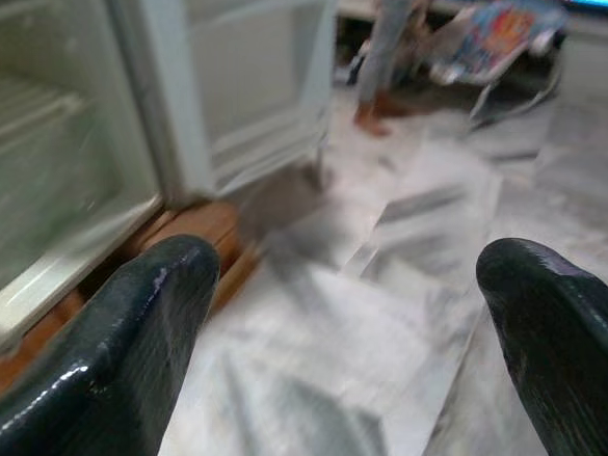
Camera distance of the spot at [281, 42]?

about 886mm

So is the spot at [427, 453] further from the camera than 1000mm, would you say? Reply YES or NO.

NO

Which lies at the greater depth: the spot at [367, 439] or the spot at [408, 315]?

the spot at [408, 315]

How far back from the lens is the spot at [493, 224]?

about 1233mm

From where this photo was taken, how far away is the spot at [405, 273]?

about 1090mm

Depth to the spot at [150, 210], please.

about 906mm

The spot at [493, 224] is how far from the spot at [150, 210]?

about 950mm

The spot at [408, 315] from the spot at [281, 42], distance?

about 681mm

